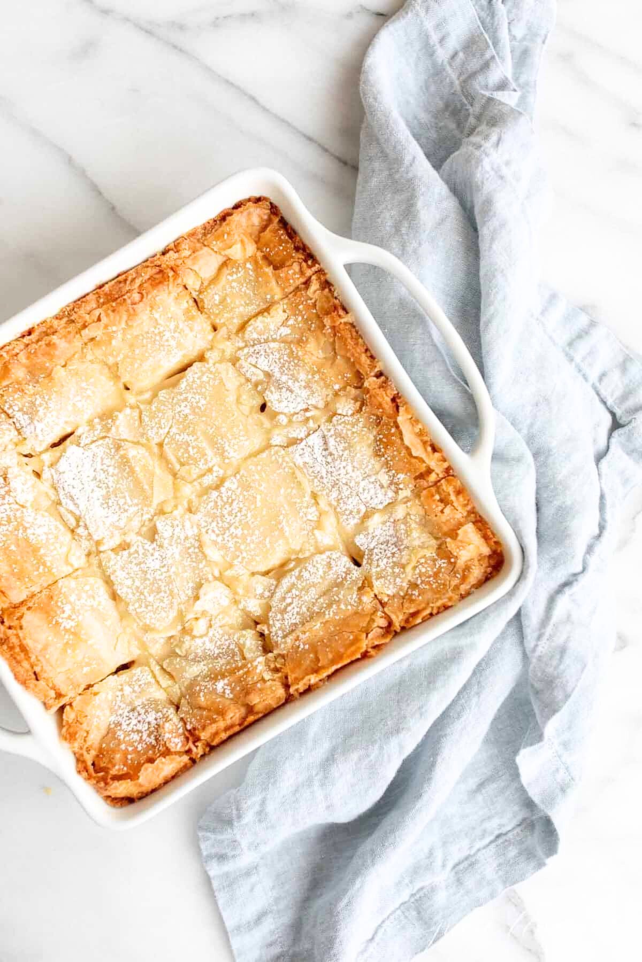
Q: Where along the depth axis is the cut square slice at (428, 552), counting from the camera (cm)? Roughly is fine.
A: 61 cm
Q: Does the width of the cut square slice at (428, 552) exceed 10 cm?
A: nope
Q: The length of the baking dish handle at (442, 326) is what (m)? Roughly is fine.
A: 0.14 m
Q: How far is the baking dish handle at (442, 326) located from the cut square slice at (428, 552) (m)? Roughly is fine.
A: 0.11 m
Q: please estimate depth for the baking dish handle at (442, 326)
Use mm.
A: 586 mm
